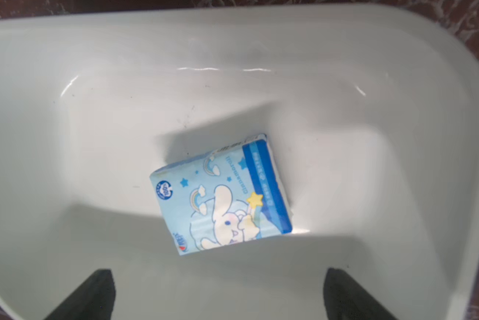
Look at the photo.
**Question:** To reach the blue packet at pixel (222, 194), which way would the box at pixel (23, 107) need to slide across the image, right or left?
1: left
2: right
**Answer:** 2

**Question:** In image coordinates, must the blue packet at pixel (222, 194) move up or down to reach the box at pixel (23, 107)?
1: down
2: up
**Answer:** 2

